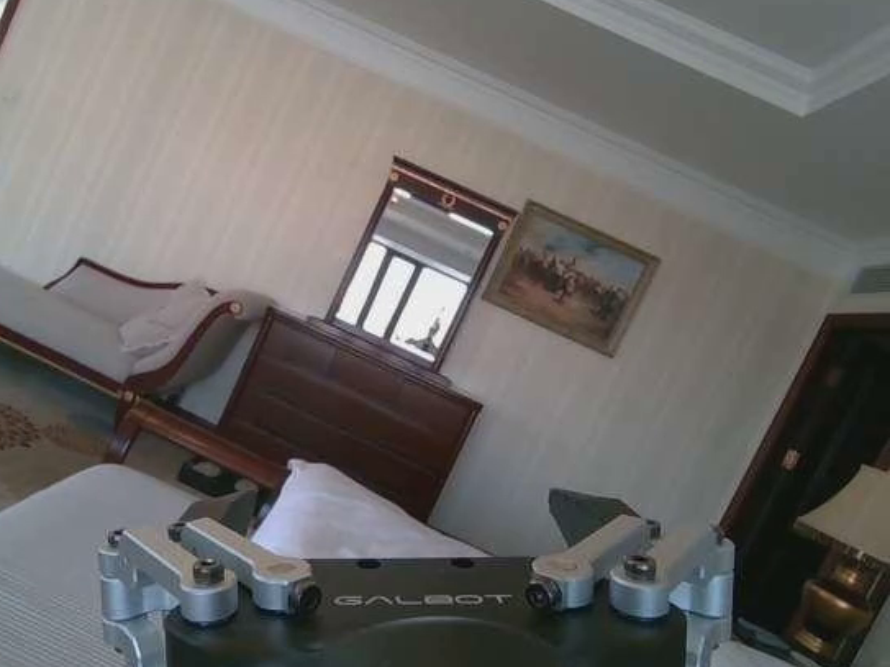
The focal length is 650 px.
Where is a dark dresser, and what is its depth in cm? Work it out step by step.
Position in the image: (323, 399)
Opposite edges: (246, 366), (451, 465)
Size in the image = √((451 - 246)² + (465 - 366)²) = 228 px
True size ≈ 112.5 cm
Distance from the camera = focal length · true size / size in the image = 650 · 112.5 / 228 = 320.7 cm
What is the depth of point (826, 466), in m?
3.335
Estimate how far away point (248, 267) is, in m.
3.656
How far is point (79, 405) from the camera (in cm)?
318.1
